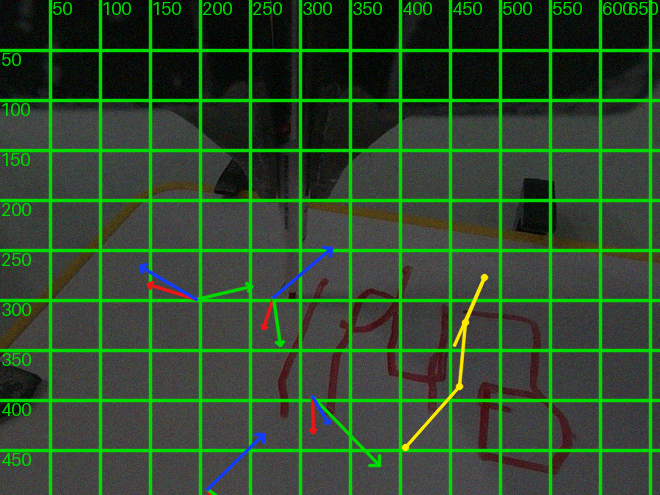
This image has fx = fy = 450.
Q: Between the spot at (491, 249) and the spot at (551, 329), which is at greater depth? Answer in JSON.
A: {"answer": "spot at (491, 249)"}
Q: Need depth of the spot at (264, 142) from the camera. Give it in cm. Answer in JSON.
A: {"answer_cm": 9.2}
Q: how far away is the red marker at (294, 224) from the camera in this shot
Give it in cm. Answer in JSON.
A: {"answer_cm": 14.8}
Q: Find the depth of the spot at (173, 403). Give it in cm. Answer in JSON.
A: {"answer_cm": 15.1}
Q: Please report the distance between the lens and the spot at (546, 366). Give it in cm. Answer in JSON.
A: {"answer_cm": 15.8}
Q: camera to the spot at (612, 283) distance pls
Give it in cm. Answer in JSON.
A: {"answer_cm": 18.4}
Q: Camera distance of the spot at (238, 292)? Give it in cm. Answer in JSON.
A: {"answer_cm": 18.8}
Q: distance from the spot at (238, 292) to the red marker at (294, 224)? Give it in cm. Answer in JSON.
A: {"answer_cm": 5.5}
